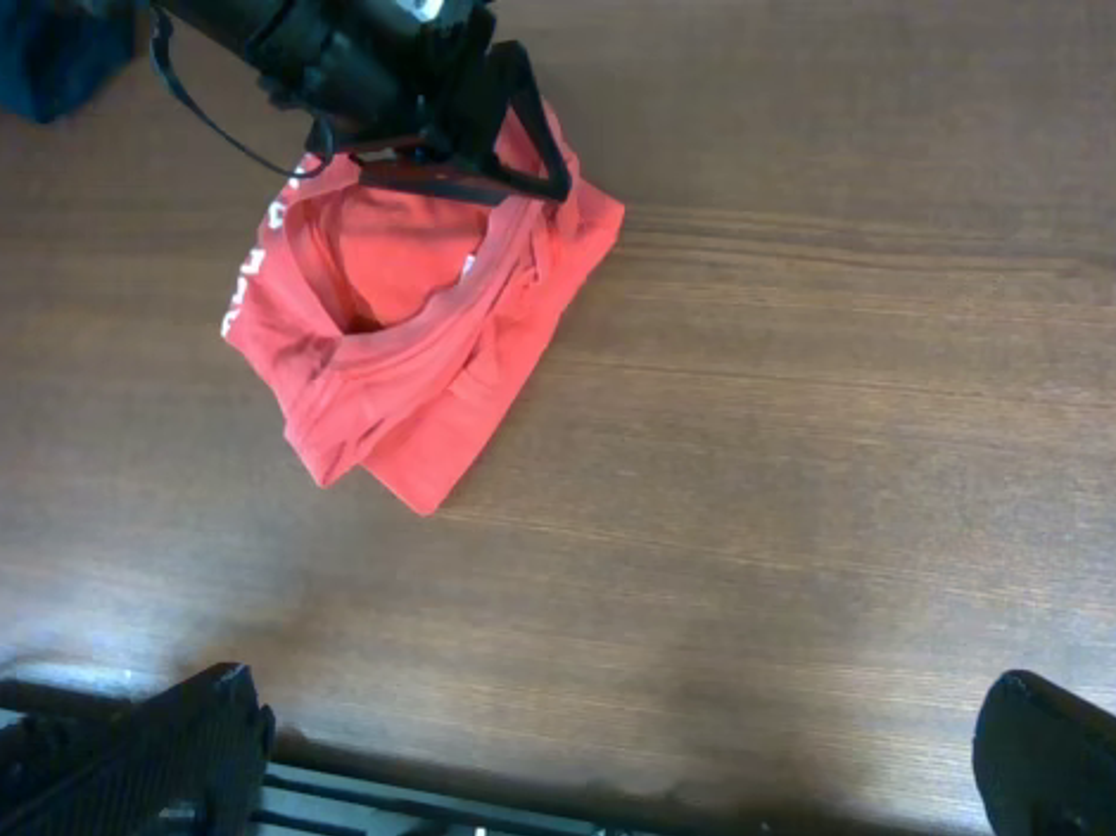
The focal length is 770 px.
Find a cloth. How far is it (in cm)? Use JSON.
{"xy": [404, 293], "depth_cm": 44.6}
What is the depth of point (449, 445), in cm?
46.4
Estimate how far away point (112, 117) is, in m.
0.583
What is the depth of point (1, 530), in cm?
53.5
